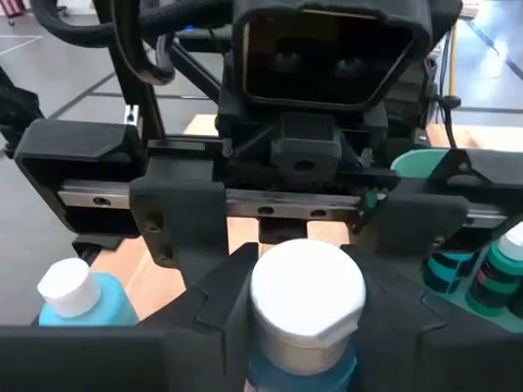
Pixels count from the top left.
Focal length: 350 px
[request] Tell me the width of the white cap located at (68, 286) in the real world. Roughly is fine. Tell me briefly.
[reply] Something like 3 cm.
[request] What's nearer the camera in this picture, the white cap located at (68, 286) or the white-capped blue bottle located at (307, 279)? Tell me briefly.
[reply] Should be the white-capped blue bottle.
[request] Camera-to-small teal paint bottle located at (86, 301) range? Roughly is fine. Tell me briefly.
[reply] Approximately 20 cm.
